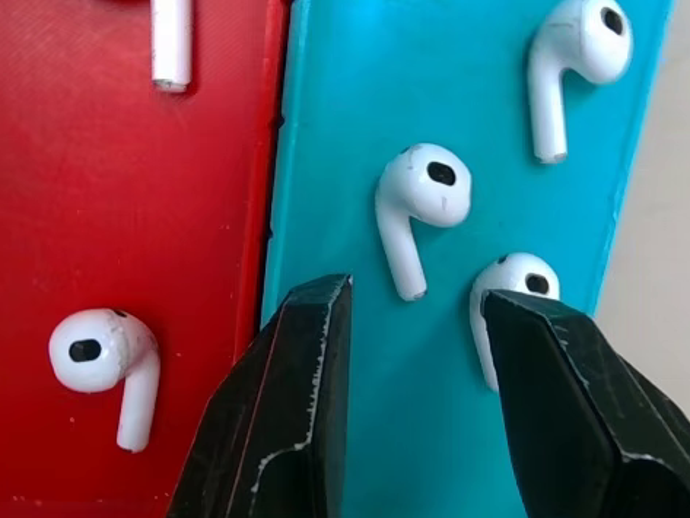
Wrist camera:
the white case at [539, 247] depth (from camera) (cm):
Not in the image.
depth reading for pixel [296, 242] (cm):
10.3
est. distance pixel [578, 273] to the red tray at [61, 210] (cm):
10.0
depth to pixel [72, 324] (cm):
9.8
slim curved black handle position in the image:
No slim curved black handle in this image.
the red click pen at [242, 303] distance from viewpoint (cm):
Not visible.
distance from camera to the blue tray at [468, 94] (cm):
10.6
